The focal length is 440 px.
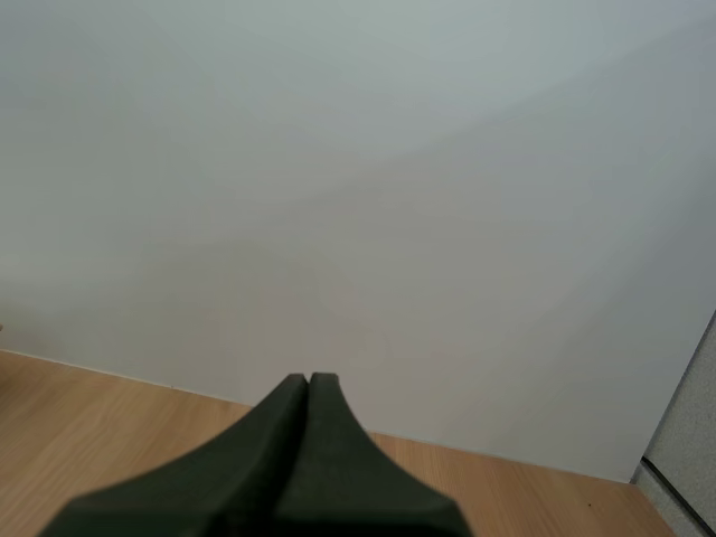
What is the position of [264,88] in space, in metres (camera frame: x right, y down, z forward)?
(-0.096, -0.185, 0.433)

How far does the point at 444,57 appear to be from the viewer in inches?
16.66

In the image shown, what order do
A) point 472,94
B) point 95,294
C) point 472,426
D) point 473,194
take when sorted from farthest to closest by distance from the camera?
1. point 472,426
2. point 95,294
3. point 473,194
4. point 472,94

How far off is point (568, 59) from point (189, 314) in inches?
19.27

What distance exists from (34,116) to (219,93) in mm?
197

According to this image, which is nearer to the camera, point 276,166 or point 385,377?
point 276,166

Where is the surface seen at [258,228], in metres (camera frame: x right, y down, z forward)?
(-0.112, -0.048, 0.476)

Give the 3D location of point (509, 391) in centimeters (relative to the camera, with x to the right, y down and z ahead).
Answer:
(18.3, 14.5, 53.1)

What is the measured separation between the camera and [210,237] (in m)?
0.480

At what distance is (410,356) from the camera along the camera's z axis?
519 millimetres

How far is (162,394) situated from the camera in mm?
518

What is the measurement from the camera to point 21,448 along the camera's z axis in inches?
15.78

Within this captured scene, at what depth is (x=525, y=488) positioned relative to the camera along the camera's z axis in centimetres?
51.2

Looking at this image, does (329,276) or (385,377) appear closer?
(329,276)

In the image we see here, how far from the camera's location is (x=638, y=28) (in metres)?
0.416

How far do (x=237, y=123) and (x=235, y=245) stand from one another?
0.425 ft

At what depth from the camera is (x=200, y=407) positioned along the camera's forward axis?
20.19 inches

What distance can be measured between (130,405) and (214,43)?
39.9 cm

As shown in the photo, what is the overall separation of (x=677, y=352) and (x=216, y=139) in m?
0.583

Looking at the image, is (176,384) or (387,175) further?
(176,384)

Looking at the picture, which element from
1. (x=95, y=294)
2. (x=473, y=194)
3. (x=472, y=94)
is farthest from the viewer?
(x=95, y=294)

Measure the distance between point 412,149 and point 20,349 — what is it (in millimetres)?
525

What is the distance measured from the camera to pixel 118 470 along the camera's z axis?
40.3 cm
